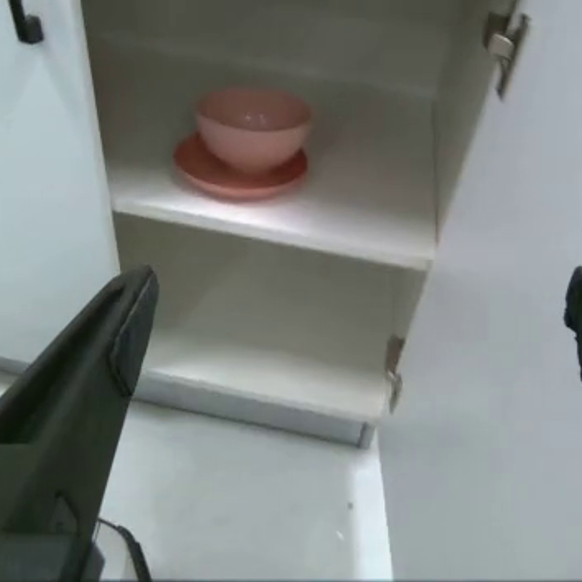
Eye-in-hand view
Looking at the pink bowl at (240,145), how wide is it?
Somewhere near 126 millimeters.
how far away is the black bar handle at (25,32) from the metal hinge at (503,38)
roughly 393 millimeters
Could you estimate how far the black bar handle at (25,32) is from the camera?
About 444 millimeters from the camera.
